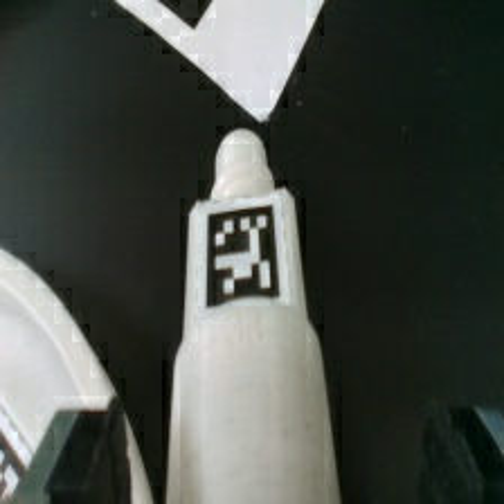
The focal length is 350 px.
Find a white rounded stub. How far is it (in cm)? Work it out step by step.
Location: (241, 169)
Endpoints: (217, 166), (266, 160)
Span in the image = sqrt((266 - 217)^2 + (166 - 160)^2) = 49 px
Physical span: about 1.7 cm
Depth = focal length * physical span / span in the image = 350 * 1.7 / 49 = 12.1 cm
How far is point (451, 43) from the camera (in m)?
0.17
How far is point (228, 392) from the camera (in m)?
0.08
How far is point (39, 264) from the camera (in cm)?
14.0
